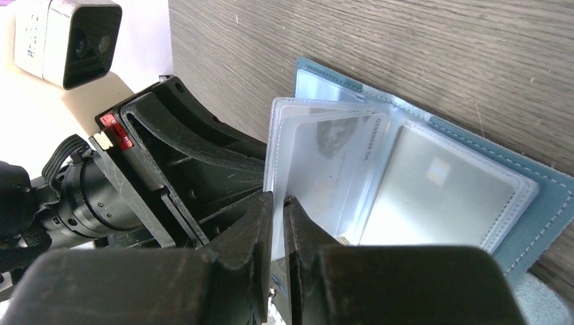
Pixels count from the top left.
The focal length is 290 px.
> Report the distance the card holder at (319,84) lies ahead of the fingertips along the gripper's heading.
About 8.2 cm.
> What direction, left or right, puts the gripper in line with the card holder at (319,84)?
right
